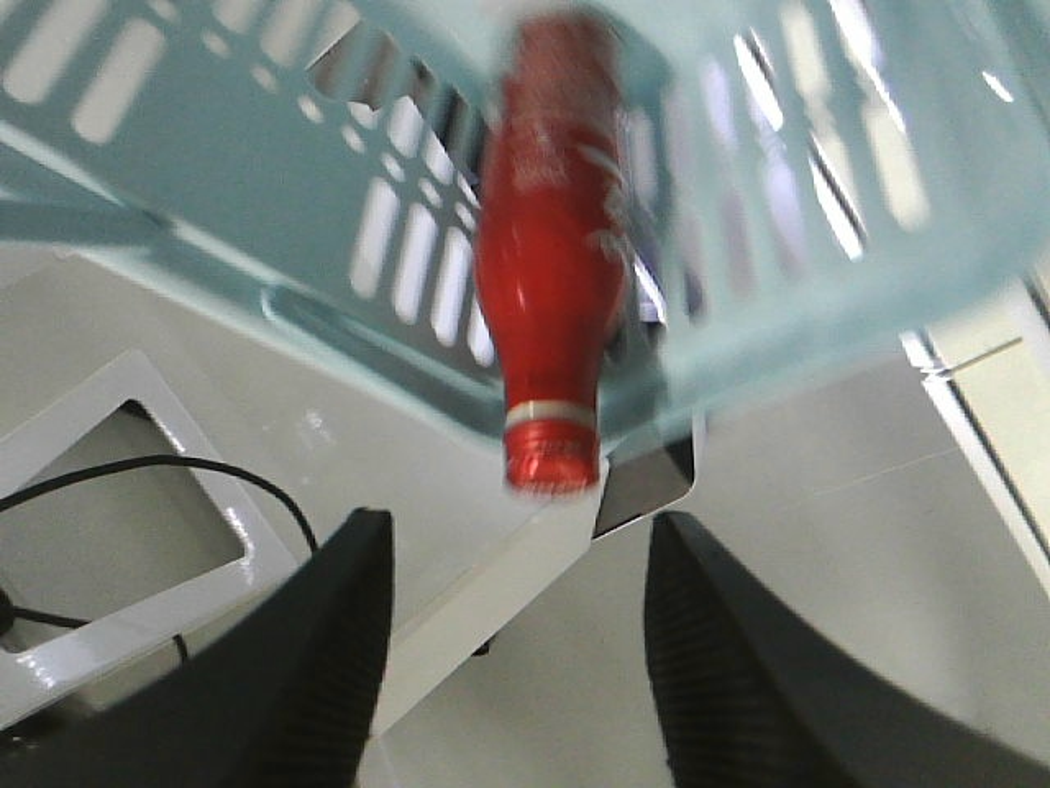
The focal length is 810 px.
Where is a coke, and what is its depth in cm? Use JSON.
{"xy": [550, 278], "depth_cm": 25.0}
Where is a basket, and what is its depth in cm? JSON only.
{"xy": [246, 181], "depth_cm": 25.8}
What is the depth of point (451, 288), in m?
0.300
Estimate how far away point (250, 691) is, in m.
0.071
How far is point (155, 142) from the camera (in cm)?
24.0
